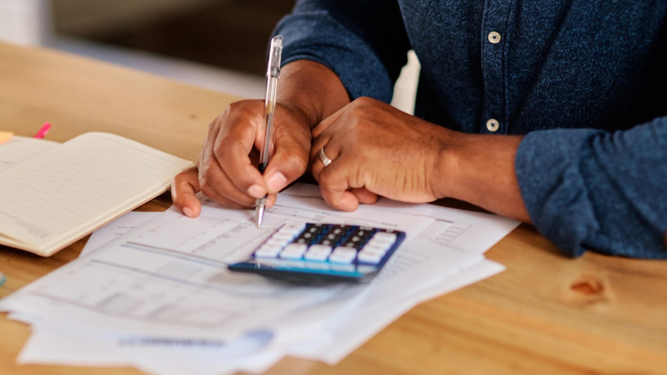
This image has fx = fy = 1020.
What does the ballpoint pen measure lengthwise? [mm]
=> It's 148mm long.
Please tell me whether the pen clip or the calculator at pixel 322,253 is farther from the camera.
=> The pen clip is deeper.
